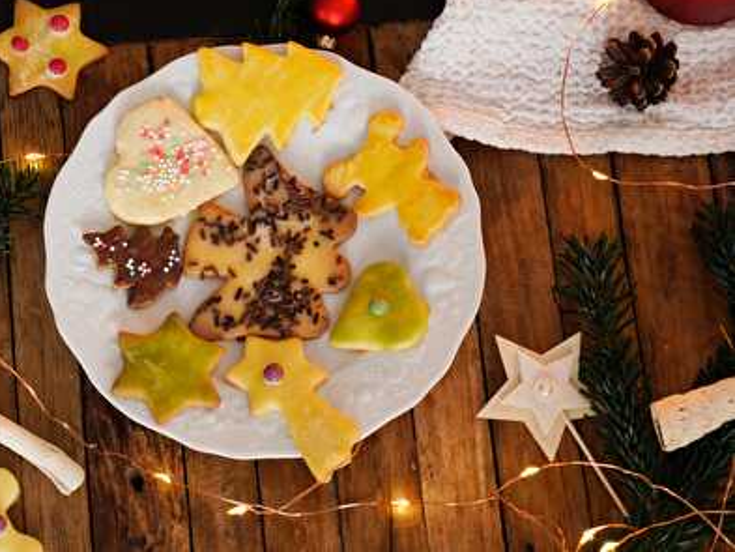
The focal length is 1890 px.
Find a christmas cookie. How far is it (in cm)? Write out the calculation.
Pixel: (270, 257)
Endpoints: (236, 337), (300, 182)
Apparent size = √((300 − 236)² + (337 − 182)²) = 168 px
Physical size ≈ 8.2 cm
Distance = focal length × physical size / apparent size = 1890 × 8.2 / 168 = 92.2 cm
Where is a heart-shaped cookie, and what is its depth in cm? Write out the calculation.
Pixel: (163, 165)
Endpoints: (105, 197), (212, 139)
Apparent size = √((212 − 105)² + (197 − 139)²) = 122 px
Physical size ≈ 5.9 cm
Distance = focal length × physical size / apparent size = 1890 × 5.9 / 122 = 91.4 cm
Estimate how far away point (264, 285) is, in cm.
92.2
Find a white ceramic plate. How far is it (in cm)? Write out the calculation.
Pixel: (367, 246)
Endpoints: (49, 268), (483, 272)
Apparent size = √((483 − 49)² + (272 − 268)²) = 434 px
Physical size ≈ 21.1 cm
Distance = focal length × physical size / apparent size = 1890 × 21.1 / 434 = 91.9 cm
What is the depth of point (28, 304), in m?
0.95
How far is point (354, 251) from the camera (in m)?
0.93
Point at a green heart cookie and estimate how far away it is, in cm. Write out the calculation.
Pixel: (382, 311)
Endpoints: (335, 347), (414, 287)
Apparent size = √((414 − 335)² + (347 − 287)²) = 99 px
Physical size ≈ 4.7 cm
Distance = focal length × physical size / apparent size = 1890 × 4.7 / 99 = 89.7 cm
